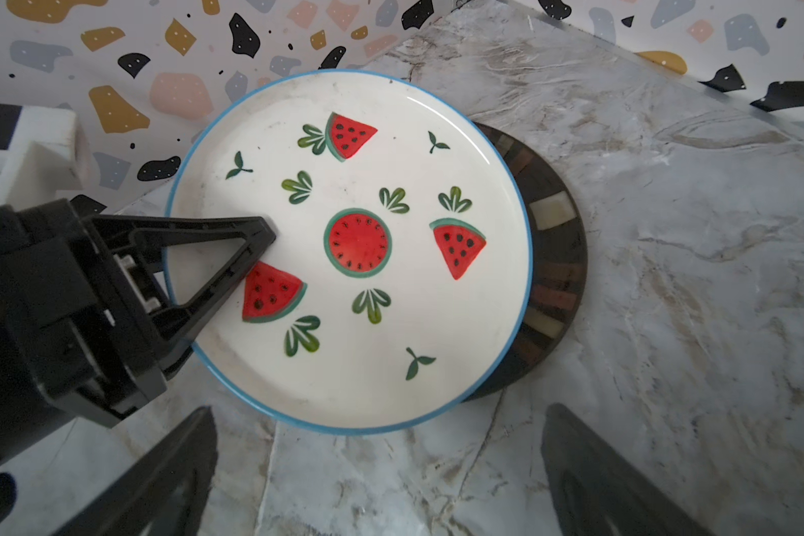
Right now, the watermelon plate at x=359, y=243 is 0.121 m from the gripper tips.
